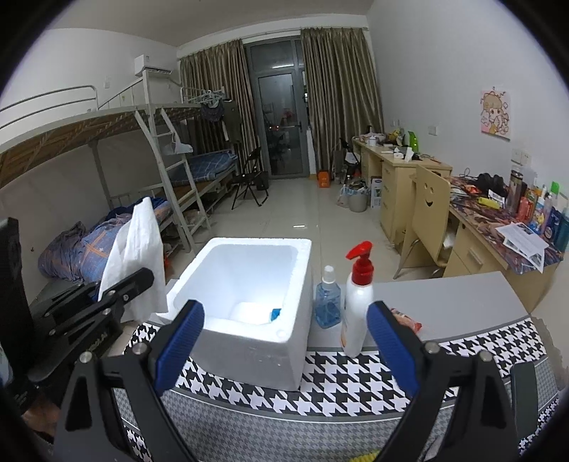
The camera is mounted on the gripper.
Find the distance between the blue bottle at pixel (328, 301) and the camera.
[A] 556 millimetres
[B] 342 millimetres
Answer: B
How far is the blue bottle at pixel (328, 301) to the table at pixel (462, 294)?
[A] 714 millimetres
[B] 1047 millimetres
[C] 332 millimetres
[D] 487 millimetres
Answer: C
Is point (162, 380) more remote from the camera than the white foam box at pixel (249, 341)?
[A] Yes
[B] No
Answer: B
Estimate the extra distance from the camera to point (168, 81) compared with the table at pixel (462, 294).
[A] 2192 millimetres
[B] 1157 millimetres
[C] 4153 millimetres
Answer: A
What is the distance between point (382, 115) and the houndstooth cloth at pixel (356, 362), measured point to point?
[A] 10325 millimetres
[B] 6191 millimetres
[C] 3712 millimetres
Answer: C
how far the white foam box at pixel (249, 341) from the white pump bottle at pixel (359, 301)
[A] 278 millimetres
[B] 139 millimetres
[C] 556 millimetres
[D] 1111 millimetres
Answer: B
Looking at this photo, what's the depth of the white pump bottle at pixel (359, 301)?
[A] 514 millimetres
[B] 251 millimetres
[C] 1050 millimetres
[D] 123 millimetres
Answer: B
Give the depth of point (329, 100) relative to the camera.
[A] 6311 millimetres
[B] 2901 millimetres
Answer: B
